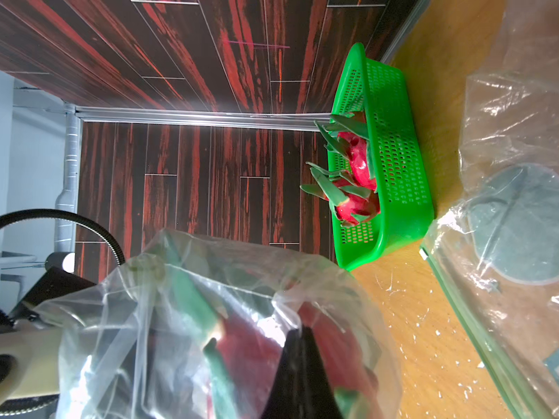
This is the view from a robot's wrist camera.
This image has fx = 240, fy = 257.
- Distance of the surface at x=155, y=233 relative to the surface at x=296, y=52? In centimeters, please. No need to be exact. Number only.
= 72
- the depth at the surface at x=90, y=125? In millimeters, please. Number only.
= 885
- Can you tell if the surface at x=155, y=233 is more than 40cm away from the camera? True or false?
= True.
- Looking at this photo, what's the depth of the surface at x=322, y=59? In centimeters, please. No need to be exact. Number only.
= 55
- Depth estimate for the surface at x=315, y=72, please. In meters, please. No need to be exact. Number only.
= 0.60
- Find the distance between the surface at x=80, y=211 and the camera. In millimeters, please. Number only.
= 873
